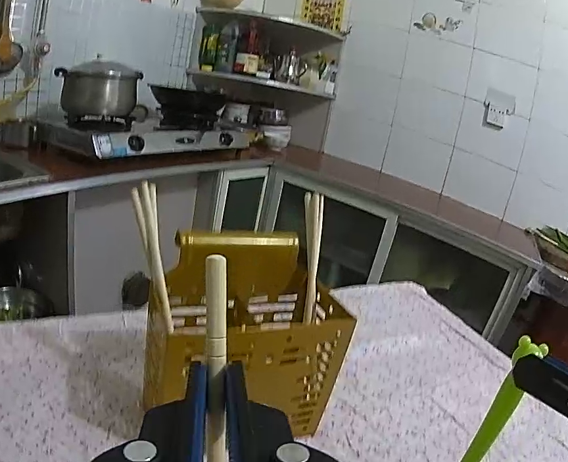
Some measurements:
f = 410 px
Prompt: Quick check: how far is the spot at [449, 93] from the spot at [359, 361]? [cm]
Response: 164.3 cm

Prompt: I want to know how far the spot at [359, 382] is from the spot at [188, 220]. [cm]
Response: 107.8 cm

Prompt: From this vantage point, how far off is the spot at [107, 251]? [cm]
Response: 109.9 cm

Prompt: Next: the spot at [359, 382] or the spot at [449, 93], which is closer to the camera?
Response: The spot at [359, 382]

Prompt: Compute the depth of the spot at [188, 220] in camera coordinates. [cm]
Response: 139.9 cm

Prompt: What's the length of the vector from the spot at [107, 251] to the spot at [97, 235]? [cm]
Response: 7.8 cm

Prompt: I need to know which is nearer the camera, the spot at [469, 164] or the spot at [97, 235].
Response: The spot at [97, 235]

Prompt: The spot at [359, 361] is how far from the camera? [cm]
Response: 46.4 cm

